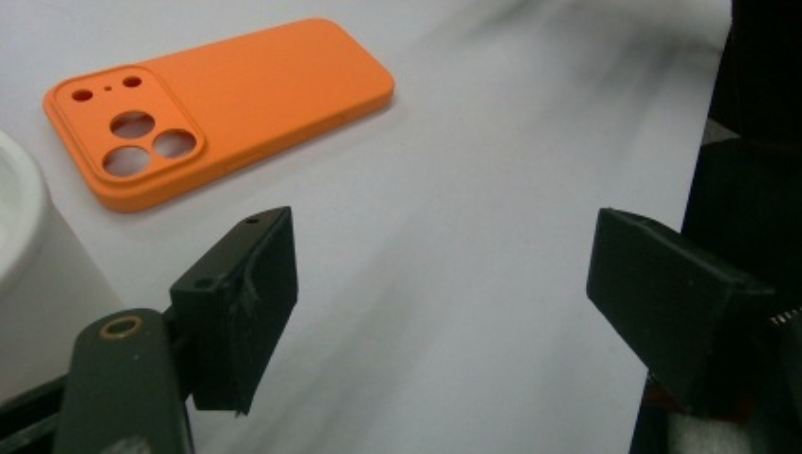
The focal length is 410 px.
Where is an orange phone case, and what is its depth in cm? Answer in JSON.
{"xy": [212, 101], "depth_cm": 19.3}
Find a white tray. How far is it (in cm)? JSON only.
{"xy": [23, 256], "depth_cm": 6.0}
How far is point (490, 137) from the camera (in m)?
0.236
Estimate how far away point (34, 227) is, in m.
0.061
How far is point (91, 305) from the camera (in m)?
0.073
